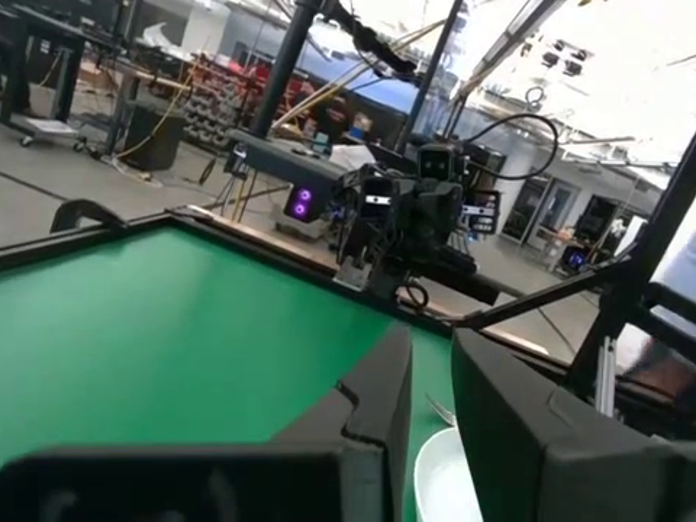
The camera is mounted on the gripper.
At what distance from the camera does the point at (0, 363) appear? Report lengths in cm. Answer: About 36.6 cm.
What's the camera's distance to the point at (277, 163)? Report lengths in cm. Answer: It's 106.8 cm away.
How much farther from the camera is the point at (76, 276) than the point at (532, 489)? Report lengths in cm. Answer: That's about 45.4 cm.
